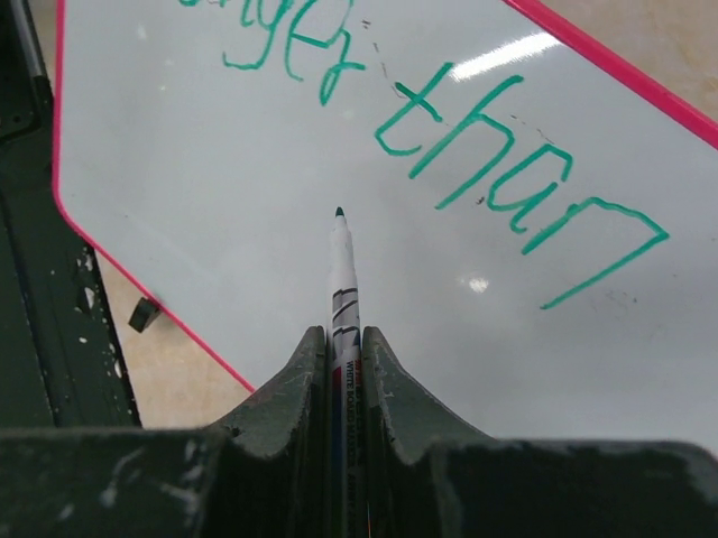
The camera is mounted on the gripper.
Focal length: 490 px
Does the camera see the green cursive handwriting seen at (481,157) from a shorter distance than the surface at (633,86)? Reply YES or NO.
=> NO
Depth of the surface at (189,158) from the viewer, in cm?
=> about 28.5 centimeters
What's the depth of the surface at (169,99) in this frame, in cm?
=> about 27.2 centimeters
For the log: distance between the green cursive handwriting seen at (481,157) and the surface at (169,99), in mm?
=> about 180 millimeters
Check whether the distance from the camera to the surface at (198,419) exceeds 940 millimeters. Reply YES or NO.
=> NO
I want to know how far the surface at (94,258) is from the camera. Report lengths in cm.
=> about 40.8 centimeters
